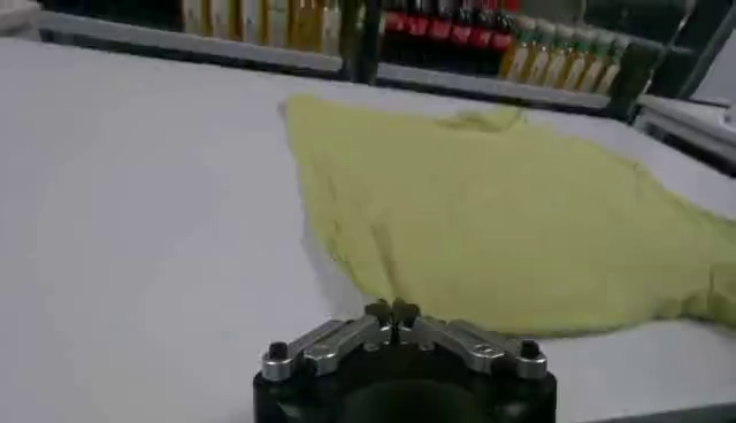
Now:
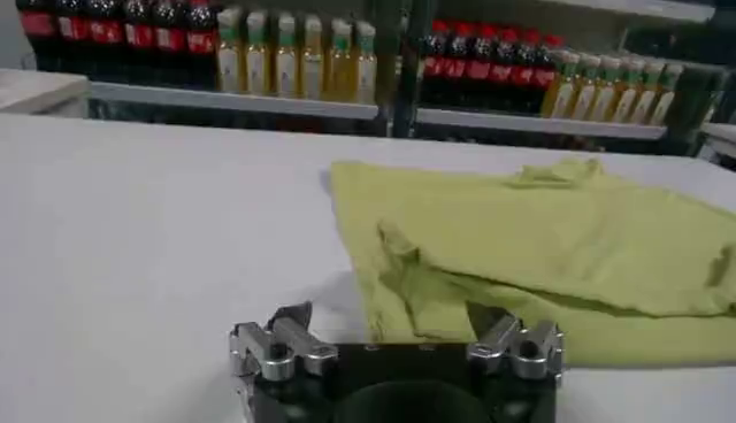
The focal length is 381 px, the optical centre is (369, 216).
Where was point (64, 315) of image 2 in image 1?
[40, 190]
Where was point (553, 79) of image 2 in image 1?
[510, 44]
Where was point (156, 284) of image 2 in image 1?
[118, 175]
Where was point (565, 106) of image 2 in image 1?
[520, 71]
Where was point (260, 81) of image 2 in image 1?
[225, 26]
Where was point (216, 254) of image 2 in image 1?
[171, 159]
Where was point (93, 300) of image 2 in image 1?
[64, 182]
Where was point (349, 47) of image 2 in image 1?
out of view
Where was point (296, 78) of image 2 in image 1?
[261, 25]
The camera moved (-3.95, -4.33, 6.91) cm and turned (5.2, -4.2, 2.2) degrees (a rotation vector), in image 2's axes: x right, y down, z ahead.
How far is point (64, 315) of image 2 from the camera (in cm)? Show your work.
Same point in image 1: (40, 190)
Lens distortion: small
Corrected for the turn = (40, 190) rotated by (-5.2, 4.2, -2.2) degrees = (86, 237)
Shift in y = 237 - 315 = -78 px
Pixels from centre = 237 - 216 = 21 px
Depth = (focal length * move down - pixels from centre * move ahead) / shift = (381 * (-4.33) - 21 * 6.91) / (-78) = (-1649.73 - 145.11) / (-78) = -1794.84 / (-78) = 23.0 cm
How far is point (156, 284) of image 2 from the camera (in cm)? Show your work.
Same point in image 1: (118, 175)
Lens distortion: small
Corrected for the turn = (118, 175) rotated by (-5.2, 4.2, -2.2) degrees = (157, 219)
Shift in y = 219 - 284 = -65 px
Pixels from centre = 219 - 216 = 3 px
Depth = (focal length * move down - pixels from centre * move ahead) / shift = (381 * (-4.33) - 3 * 6.91) / (-65) = (-1649.73 - 20.73) / (-65) = -1670.46 / (-65) = 25.7 cm
